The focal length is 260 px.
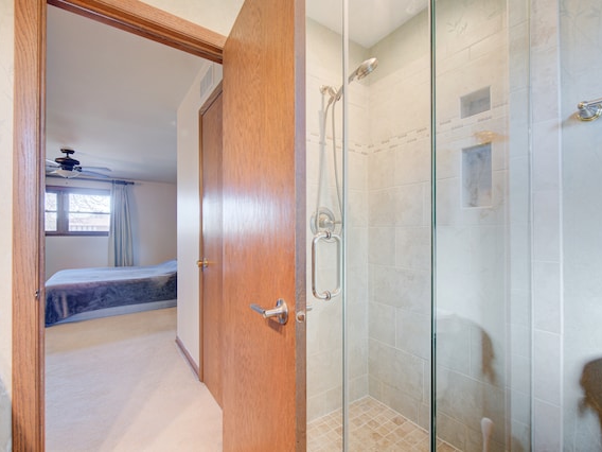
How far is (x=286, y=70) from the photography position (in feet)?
2.77

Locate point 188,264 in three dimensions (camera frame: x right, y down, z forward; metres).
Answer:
(-1.11, 0.38, 2.50)

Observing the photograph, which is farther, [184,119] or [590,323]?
[184,119]

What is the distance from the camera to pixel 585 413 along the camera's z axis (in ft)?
3.42

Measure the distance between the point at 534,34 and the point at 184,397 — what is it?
9.51 ft

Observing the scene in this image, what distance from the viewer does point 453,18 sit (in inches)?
52.4

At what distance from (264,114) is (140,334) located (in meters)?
3.29

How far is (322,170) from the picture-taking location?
1.49 m

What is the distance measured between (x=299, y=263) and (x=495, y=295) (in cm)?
105

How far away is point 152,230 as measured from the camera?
21.1ft

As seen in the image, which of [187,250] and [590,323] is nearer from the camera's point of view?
[590,323]

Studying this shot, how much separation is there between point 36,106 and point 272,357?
1.26 meters

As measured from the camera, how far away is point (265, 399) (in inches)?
37.5

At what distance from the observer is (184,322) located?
260 cm

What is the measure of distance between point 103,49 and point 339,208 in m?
2.08

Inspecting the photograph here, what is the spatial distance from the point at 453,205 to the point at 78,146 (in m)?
4.97

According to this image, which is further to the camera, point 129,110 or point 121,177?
point 121,177

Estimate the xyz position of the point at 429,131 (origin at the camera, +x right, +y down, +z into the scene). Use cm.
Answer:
(73, -54, 150)

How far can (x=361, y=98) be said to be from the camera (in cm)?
157

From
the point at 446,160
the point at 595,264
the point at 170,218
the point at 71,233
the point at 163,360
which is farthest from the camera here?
the point at 170,218

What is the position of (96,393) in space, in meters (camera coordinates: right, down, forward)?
(-1.57, 1.28, 1.95)

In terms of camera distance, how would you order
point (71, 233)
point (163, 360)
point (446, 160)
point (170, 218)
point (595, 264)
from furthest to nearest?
point (170, 218) → point (71, 233) → point (163, 360) → point (446, 160) → point (595, 264)

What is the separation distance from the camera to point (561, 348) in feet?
3.52
